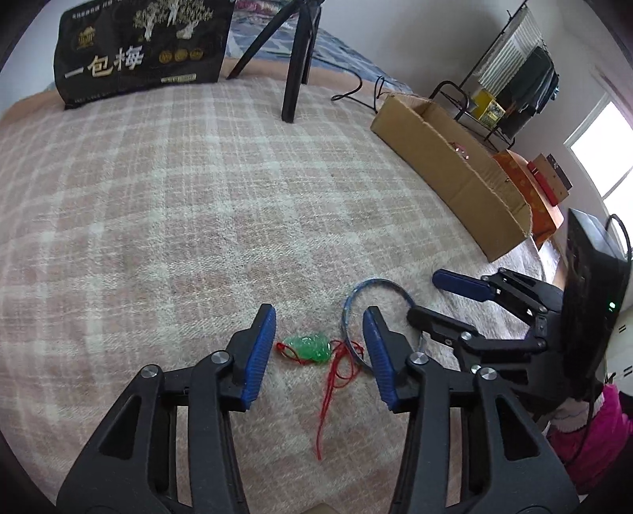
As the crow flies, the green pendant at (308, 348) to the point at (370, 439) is 7 centimetres.
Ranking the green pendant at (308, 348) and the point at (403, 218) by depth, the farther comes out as the point at (403, 218).
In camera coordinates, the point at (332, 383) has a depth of 13 centimetres.
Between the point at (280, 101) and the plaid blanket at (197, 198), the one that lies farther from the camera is the point at (280, 101).
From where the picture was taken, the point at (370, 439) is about 11 centimetres away.
